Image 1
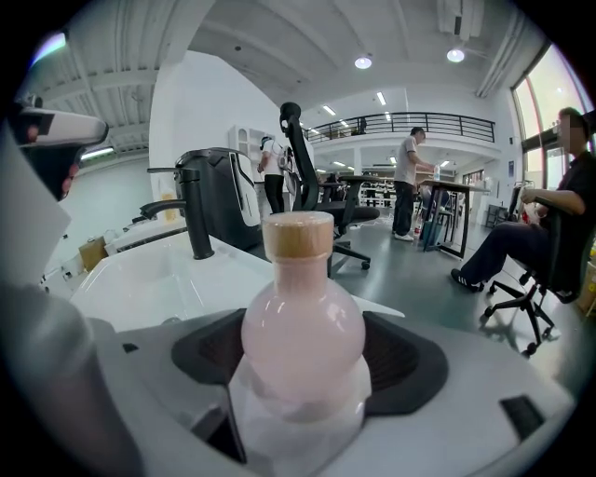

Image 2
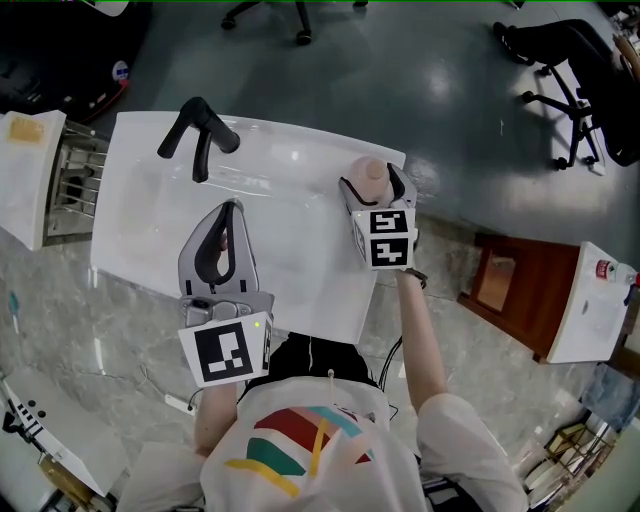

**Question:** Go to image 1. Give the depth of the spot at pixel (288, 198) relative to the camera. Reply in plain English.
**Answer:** It's roughly 3119 mm from the lens.

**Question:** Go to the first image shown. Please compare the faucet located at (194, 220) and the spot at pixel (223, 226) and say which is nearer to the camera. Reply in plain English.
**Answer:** The faucet located at (194, 220) is nearer.

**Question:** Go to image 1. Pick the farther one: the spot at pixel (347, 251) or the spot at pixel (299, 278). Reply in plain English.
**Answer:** It's the spot at pixel (347, 251).

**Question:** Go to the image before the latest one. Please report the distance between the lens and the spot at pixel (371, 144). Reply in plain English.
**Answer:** 4549 mm.

